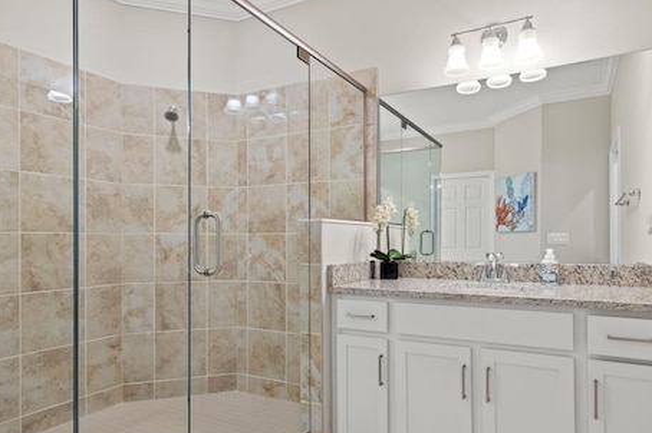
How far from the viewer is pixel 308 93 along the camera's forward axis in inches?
105

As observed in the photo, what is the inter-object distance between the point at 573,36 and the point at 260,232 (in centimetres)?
187

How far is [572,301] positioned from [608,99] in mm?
1164

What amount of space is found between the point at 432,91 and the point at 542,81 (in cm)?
59

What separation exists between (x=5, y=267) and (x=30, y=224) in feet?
0.62

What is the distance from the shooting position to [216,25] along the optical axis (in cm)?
204

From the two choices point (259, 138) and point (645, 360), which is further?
point (259, 138)

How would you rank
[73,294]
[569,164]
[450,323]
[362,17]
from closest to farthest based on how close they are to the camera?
[73,294] < [450,323] < [569,164] < [362,17]

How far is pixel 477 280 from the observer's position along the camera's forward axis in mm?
2337

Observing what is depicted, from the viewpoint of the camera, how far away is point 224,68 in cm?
217

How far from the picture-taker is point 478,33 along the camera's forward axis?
8.06 ft

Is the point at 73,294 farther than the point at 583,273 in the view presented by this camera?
No

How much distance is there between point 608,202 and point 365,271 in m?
1.28

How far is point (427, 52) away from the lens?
2616mm

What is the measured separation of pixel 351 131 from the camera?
2743 mm

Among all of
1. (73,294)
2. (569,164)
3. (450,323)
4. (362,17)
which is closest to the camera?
(73,294)

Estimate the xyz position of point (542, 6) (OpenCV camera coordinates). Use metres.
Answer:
(1.14, -1.10, 2.30)

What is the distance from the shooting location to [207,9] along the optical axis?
194cm

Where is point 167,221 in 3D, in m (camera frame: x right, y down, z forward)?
(-0.66, 0.03, 1.87)

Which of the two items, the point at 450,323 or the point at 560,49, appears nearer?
the point at 450,323

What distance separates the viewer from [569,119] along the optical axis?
2.19 m

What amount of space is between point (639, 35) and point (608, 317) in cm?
143

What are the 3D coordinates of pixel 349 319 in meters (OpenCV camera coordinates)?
(0.12, 0.49, 2.03)
